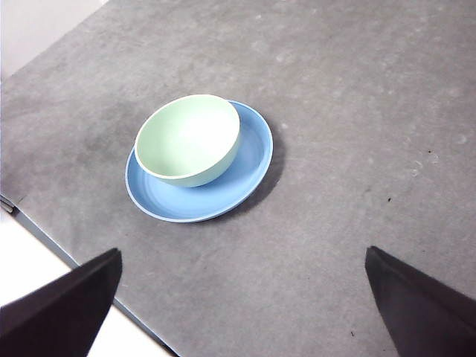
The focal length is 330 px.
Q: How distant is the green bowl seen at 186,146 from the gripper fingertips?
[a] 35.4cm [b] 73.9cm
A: [a] 35.4cm
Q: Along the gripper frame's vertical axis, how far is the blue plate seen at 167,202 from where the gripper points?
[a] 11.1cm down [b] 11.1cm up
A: [a] 11.1cm down
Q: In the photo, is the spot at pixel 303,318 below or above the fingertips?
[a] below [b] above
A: [a] below
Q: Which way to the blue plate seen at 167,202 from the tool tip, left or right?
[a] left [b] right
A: [a] left
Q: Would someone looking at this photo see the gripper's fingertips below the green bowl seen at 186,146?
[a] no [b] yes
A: [b] yes
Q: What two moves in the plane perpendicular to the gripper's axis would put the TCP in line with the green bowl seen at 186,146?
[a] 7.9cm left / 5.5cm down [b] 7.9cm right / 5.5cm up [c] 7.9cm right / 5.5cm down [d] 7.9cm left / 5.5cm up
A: [a] 7.9cm left / 5.5cm down
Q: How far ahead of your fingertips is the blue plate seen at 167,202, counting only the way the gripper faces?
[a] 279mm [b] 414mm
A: [a] 279mm
